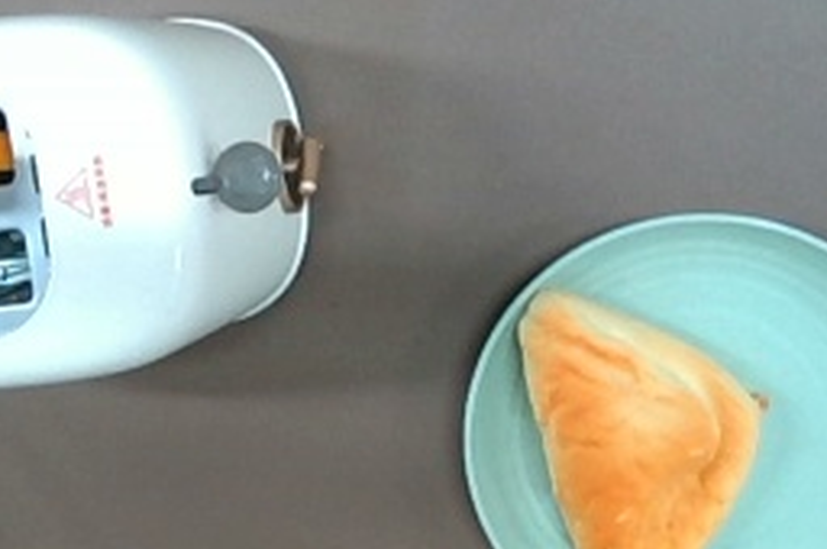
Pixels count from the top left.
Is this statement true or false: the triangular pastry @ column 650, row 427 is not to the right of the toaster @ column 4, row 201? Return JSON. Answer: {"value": "false"}
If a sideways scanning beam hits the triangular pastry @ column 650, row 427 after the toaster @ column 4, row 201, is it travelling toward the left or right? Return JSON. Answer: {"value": "right"}
